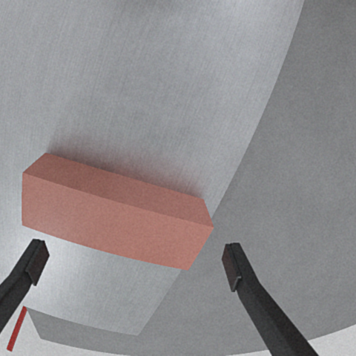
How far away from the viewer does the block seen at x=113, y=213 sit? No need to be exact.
185 mm
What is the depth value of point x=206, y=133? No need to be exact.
214 mm
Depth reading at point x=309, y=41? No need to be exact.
181 mm
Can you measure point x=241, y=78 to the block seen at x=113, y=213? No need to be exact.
165 mm
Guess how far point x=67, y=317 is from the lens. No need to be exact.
335 mm
